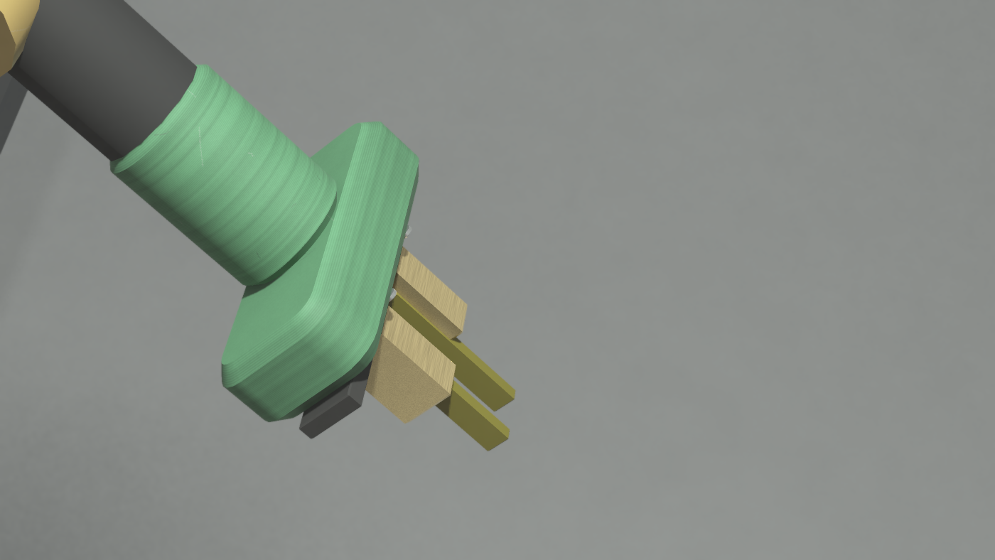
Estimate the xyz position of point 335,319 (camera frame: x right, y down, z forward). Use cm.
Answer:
(-4.8, 1.2, 57.0)

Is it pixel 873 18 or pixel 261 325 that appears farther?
pixel 873 18

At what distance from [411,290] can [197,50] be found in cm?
175.7

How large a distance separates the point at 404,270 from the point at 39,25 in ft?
0.48

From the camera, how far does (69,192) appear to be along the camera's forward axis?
2190 mm

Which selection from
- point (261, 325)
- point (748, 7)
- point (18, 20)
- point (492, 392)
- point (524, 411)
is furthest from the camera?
point (748, 7)

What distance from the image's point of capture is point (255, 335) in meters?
0.58

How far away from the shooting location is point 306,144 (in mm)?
2271

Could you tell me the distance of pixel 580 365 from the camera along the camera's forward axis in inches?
83.76

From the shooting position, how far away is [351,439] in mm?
2039

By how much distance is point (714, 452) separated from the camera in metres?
2.08

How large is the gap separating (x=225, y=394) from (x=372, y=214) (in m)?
1.47

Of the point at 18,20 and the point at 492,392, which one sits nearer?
the point at 18,20

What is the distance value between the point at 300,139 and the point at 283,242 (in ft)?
5.56

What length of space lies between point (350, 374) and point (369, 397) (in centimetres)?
150.0

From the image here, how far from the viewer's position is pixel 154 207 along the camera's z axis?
1.959 feet

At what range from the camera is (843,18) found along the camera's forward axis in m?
2.50

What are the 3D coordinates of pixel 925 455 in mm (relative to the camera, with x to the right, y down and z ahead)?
(468, 191, 2108)

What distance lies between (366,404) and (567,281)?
0.29m

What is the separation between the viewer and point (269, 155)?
0.59m

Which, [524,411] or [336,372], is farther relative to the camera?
[524,411]

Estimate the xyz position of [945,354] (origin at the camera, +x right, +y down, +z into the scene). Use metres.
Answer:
(0.509, 0.085, 2.192)

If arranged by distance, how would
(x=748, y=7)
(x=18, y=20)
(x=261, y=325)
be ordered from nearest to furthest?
(x=18, y=20), (x=261, y=325), (x=748, y=7)
